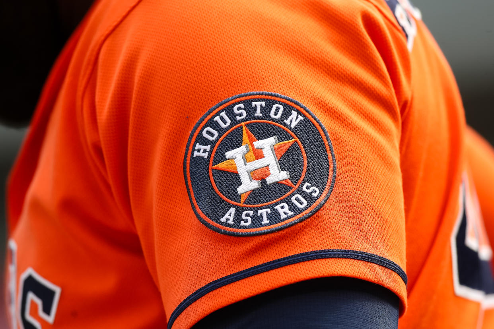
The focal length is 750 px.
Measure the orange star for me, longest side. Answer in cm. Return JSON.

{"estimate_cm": 5.1}

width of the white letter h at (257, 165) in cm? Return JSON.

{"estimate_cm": 2.6}

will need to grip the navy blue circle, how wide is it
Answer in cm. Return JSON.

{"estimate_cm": 8.7}

